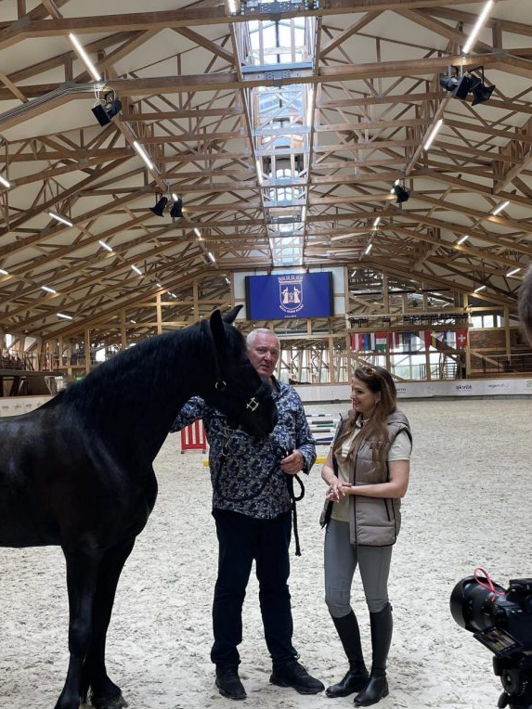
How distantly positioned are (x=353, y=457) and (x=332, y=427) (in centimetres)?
541

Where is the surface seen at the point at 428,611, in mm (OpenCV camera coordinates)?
(900, 1437, 4143)

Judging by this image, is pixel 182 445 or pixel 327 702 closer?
pixel 327 702

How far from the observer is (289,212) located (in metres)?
24.6

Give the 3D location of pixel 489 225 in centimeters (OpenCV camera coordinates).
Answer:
(752, -434, 2551)

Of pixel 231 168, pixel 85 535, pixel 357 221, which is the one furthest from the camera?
pixel 357 221

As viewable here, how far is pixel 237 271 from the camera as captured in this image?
31.3 meters

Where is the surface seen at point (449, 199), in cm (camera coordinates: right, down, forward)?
(556, -473, 2288)

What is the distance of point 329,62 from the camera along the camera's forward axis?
49.1 feet

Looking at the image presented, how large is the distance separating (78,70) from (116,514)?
480 inches

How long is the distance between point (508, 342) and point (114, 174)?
19.5 meters

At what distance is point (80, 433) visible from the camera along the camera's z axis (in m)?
2.79

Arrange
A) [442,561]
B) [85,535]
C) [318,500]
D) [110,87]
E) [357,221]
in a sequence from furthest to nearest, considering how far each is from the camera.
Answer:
[357,221] → [110,87] → [318,500] → [442,561] → [85,535]

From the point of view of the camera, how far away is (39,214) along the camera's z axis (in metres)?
19.6

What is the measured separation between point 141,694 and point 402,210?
22.2 m

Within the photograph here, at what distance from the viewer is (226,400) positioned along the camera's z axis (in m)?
2.78

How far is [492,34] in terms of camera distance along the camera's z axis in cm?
1226

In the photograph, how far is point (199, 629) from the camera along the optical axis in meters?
3.88

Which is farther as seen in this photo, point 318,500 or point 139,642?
point 318,500

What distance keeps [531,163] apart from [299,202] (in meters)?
6.66

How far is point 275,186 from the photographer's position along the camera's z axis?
1985 cm

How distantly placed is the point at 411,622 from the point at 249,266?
27.8 metres

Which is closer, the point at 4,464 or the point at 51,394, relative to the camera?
the point at 4,464
